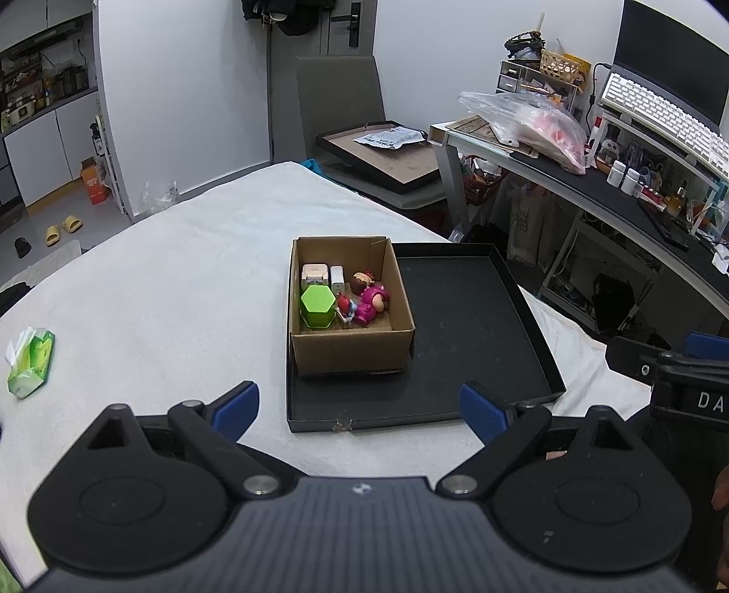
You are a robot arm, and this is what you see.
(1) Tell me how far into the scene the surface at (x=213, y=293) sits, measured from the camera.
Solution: about 56.9 cm
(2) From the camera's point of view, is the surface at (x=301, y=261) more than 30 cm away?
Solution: yes
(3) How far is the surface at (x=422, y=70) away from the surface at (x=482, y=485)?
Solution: about 130.6 cm
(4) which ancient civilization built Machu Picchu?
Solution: Machu Picchu was built by the Inca.
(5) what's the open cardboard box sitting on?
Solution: It is sitting on a shallow black tray on the white-covered table.
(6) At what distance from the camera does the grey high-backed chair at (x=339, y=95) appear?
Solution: about 102.9 cm
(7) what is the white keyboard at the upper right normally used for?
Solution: It is normally used for typing text and commands into a computer.
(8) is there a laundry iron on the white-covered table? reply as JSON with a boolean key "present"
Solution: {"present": false}
